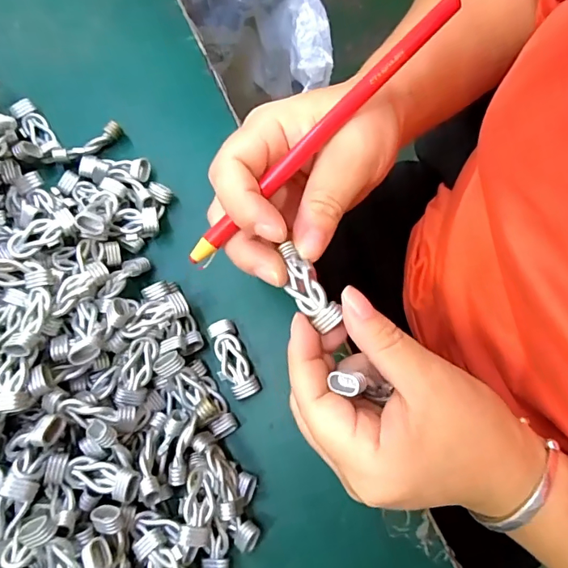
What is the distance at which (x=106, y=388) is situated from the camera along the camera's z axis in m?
0.254

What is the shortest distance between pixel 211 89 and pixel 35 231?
14.6 cm

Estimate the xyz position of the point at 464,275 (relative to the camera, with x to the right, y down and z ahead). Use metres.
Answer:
(0.112, -0.005, 0.280)

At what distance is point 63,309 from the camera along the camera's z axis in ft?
0.819

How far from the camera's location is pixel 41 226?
26.3cm

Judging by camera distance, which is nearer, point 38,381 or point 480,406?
point 480,406

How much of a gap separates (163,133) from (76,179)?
0.204 feet

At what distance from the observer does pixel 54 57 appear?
1.093 ft

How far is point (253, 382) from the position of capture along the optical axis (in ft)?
0.864

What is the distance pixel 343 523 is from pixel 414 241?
0.696 ft

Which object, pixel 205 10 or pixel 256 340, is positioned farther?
pixel 205 10

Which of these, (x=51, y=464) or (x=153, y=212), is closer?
(x=51, y=464)

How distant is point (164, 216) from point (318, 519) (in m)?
0.202

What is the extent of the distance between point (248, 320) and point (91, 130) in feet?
0.553

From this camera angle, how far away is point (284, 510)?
256 mm

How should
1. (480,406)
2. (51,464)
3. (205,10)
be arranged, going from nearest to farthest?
1. (480,406)
2. (51,464)
3. (205,10)

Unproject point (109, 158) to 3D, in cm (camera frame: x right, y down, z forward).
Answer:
(-11.2, -8.2, 30.8)

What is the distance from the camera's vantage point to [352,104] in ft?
0.685

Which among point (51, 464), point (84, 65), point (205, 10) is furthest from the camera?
point (205, 10)

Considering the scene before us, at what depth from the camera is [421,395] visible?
0.187 m

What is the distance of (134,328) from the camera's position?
0.829ft

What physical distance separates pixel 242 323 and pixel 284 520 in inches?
4.41

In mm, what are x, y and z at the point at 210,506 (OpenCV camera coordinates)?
(-36, 112, 237)
